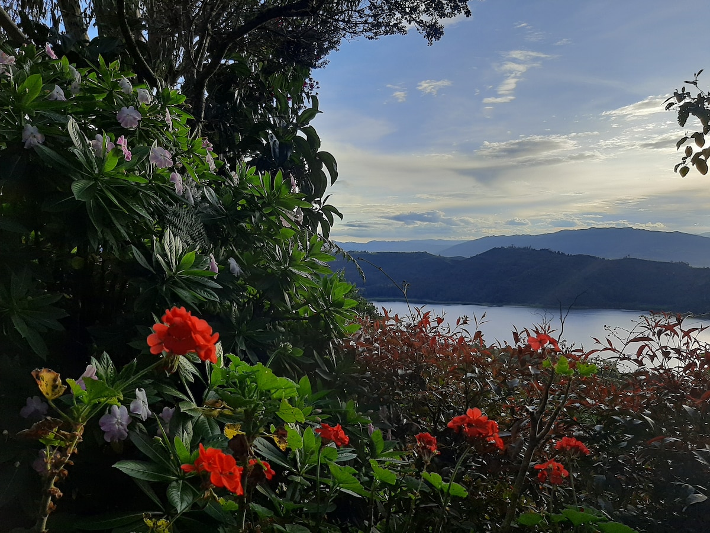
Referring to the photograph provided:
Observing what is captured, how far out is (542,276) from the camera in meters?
7.02

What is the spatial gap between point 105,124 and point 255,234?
26.7 inches

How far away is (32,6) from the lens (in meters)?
4.30

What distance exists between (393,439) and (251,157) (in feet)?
11.7

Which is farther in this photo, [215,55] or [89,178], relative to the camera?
[215,55]

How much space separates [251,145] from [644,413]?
3894 millimetres

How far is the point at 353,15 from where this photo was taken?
5.19 m

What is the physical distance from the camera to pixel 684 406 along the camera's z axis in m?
1.55

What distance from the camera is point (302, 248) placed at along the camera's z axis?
211cm

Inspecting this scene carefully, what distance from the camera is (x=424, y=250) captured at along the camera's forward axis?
713 centimetres

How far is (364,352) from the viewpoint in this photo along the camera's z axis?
2248 mm

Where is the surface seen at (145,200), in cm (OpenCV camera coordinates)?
(-66, -21, 143)

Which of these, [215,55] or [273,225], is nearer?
[273,225]

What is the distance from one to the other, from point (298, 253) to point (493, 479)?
1119mm

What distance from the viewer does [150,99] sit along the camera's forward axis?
1.95m

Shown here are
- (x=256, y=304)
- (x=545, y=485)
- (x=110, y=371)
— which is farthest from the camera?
(x=256, y=304)

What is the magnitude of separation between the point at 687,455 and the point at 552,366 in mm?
775

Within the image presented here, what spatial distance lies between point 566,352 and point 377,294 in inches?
118

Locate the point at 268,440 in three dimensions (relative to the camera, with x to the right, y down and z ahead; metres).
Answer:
(-0.25, 0.50, 1.29)

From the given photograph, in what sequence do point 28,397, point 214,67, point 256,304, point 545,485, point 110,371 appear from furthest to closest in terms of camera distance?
point 214,67, point 256,304, point 545,485, point 28,397, point 110,371

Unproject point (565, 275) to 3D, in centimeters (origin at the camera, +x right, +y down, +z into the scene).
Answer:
(326, 13, 704)

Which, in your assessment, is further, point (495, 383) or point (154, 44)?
point (154, 44)

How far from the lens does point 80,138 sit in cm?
134
